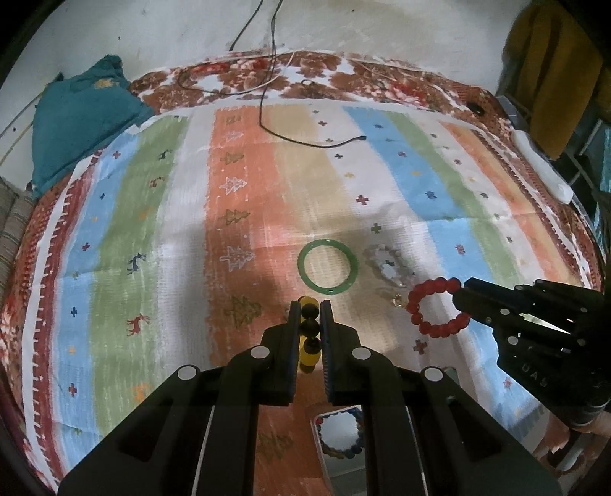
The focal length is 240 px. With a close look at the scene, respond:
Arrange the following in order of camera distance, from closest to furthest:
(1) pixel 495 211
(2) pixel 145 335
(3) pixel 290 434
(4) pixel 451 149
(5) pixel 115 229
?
(3) pixel 290 434 < (2) pixel 145 335 < (5) pixel 115 229 < (1) pixel 495 211 < (4) pixel 451 149

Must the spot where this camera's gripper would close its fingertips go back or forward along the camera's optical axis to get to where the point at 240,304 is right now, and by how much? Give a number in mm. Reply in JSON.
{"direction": "forward", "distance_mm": 114}

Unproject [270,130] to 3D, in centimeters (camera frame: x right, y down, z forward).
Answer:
(-7.9, -24.3, 42.0)

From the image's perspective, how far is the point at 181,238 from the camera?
0.902ft

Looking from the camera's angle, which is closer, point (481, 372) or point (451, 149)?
point (481, 372)

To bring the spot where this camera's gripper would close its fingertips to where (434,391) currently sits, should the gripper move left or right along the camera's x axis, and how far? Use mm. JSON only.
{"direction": "right", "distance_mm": 38}

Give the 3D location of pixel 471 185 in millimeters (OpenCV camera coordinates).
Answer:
(368, -151, 427)

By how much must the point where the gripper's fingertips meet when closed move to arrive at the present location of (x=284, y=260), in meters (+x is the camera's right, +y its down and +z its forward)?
(-0.030, -0.025, 0.152)

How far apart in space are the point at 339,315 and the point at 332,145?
1.041ft

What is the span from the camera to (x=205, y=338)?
21.8 cm

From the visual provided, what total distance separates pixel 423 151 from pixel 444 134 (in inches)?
7.61

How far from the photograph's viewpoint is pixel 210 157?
1.195 ft

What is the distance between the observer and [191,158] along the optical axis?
0.36 m

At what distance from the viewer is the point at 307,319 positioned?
0.379ft

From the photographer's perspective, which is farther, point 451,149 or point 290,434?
point 451,149

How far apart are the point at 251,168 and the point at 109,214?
0.26 m

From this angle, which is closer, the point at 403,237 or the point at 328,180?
the point at 403,237

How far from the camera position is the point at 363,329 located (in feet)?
0.82

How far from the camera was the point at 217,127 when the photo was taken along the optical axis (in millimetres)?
413

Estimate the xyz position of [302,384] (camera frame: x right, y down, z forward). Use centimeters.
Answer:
(-0.7, 13.3, 21.1)

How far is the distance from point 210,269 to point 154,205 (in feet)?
0.52

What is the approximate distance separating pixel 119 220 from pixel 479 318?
0.45 meters

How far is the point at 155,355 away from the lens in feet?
0.65

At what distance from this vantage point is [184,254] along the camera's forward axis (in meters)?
0.26

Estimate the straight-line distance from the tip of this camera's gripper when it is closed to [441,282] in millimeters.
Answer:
108

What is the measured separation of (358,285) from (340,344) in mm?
199

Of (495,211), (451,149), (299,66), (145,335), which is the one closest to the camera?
(145,335)
